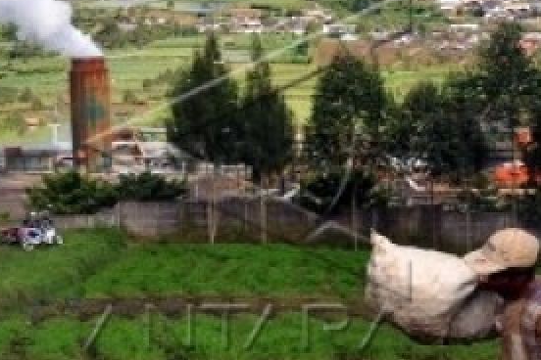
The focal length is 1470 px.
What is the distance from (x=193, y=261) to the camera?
180 ft

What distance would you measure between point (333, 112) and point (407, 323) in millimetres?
54809

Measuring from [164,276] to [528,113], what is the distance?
2081cm

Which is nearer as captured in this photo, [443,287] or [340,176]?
[443,287]

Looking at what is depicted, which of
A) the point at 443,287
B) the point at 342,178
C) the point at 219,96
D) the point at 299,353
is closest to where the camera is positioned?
the point at 443,287

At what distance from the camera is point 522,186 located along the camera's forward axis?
64330 millimetres

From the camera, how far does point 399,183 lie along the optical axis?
72065mm

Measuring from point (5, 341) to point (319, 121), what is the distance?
36755 mm

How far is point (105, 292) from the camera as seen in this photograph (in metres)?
45.9

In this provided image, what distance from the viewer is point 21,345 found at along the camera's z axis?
30.3 metres

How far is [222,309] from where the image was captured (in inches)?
1506

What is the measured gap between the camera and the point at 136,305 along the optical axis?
40484 mm

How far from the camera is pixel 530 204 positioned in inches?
2444

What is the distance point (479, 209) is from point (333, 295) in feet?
61.4

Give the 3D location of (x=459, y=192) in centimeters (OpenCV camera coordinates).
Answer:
(837, 55, 6547)

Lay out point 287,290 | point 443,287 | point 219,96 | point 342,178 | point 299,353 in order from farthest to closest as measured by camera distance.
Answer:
point 219,96, point 342,178, point 287,290, point 299,353, point 443,287

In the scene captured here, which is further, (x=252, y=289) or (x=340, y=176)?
(x=340, y=176)

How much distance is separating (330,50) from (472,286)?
219 feet

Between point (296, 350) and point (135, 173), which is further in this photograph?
point (135, 173)

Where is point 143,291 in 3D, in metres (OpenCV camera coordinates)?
(-4.00, 3.51, 46.26)

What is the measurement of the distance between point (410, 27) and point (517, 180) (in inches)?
1802

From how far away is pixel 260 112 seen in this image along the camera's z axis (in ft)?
231

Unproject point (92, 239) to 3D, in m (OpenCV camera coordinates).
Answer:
(-7.35, 2.45, 60.63)
